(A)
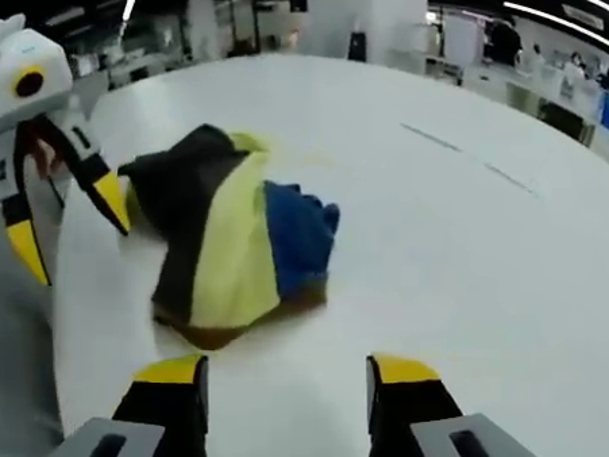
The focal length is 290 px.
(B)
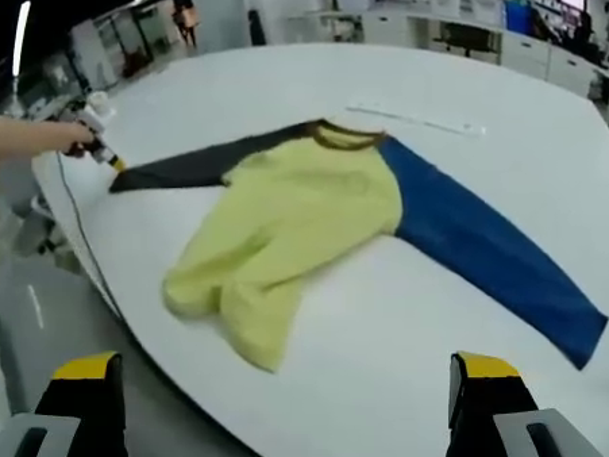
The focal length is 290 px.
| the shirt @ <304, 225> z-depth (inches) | 14 |
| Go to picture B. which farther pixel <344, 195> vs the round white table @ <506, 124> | round white table @ <506, 124> |
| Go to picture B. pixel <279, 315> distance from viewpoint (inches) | 11 |
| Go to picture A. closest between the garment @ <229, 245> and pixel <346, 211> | garment @ <229, 245> |
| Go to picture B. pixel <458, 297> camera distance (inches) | 10 |
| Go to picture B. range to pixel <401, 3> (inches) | 85 |
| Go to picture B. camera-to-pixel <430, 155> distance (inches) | 17 |
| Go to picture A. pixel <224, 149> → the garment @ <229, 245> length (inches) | 5 |
